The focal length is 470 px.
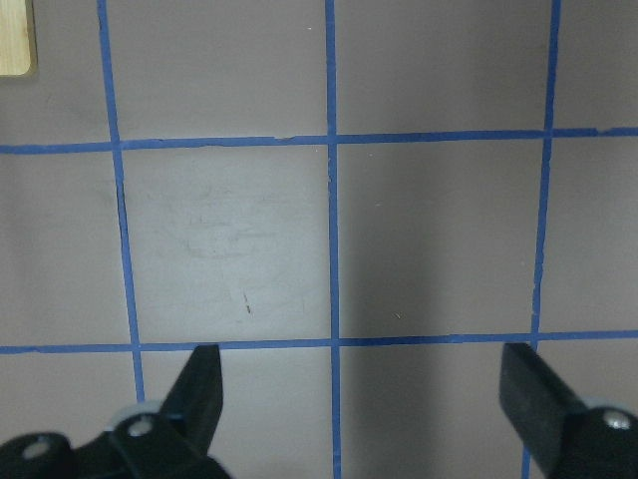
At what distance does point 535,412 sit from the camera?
4.67 inches

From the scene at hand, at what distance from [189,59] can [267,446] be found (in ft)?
1.54

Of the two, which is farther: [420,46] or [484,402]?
[484,402]

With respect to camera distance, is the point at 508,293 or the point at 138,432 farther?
the point at 508,293

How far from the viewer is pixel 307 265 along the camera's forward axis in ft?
1.79

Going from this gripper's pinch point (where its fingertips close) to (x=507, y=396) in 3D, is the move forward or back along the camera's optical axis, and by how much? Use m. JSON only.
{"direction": "back", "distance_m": 0.021}

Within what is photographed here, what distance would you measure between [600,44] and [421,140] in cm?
21.5

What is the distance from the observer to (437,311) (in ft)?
1.83

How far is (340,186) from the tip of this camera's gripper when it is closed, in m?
0.38

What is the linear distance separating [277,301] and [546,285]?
0.32 metres

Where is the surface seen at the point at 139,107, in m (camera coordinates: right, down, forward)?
(-0.206, -0.143, 0.510)

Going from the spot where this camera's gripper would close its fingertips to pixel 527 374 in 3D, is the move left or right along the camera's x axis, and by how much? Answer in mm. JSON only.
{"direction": "right", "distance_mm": 42}

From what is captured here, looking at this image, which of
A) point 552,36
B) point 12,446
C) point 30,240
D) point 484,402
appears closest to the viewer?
point 12,446

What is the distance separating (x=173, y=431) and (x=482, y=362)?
20.93 inches

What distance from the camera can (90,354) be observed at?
1.856ft

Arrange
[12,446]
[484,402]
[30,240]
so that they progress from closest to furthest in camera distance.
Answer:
[12,446]
[30,240]
[484,402]

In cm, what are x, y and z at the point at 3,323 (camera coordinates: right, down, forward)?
(-38.8, 10.3, 55.7)

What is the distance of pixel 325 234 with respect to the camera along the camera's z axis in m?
0.54

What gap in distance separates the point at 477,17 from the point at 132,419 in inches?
20.47

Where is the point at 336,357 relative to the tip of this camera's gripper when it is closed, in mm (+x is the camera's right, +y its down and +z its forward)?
(0, 107, 409)

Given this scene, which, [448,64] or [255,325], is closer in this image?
[448,64]

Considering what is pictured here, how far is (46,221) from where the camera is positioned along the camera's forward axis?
0.53 m

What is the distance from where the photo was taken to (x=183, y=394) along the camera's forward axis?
0.372 feet

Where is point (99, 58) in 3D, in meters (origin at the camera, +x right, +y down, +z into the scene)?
(-0.245, -0.193, 0.500)

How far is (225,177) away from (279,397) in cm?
27.7

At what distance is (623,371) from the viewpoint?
1.884ft

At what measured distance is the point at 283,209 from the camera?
53.3 cm
